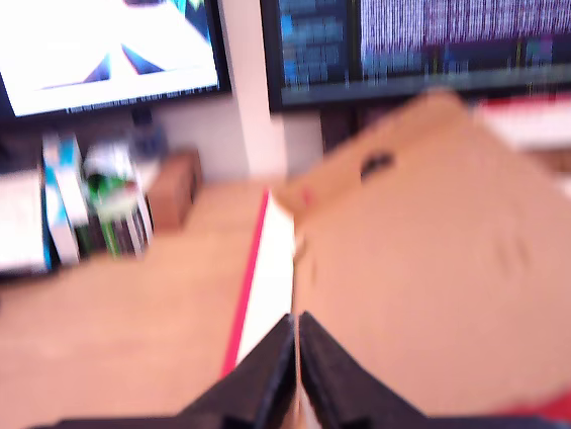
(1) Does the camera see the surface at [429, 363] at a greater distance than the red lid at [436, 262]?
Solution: no
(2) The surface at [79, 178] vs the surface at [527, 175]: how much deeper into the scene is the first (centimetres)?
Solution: 15.3 cm
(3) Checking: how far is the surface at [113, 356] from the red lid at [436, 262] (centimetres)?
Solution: 24.2 cm
